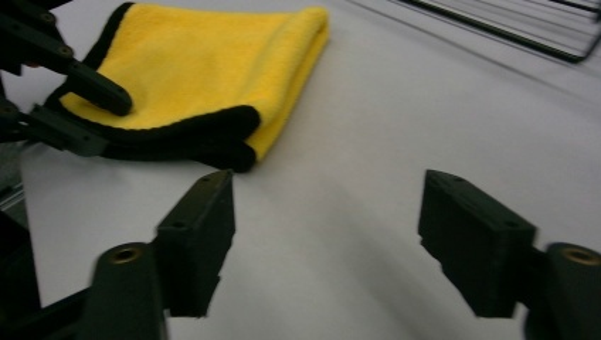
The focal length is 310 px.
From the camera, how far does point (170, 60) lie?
0.794 feet

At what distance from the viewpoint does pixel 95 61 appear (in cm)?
25.7

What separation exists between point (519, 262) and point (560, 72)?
0.600 ft

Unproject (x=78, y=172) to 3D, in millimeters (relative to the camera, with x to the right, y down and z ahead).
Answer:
(-155, 2, 214)

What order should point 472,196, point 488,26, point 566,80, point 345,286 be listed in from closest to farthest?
point 472,196 → point 345,286 → point 566,80 → point 488,26

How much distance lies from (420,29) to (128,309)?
260 mm

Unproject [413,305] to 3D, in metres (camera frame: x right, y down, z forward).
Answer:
(0.048, 0.058, 0.130)

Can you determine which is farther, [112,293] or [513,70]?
[513,70]

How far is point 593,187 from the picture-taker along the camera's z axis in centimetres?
14.5

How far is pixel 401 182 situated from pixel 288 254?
0.233 feet

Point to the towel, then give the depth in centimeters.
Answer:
(213, 64), 22.7 centimeters

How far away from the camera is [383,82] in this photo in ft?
0.692

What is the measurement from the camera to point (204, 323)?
14.1 centimetres

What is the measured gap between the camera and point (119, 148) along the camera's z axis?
204 millimetres

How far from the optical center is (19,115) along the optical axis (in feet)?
0.550

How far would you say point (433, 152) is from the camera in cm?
17.2

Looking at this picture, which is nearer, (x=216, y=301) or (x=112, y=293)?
(x=112, y=293)

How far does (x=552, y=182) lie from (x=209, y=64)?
22.3cm
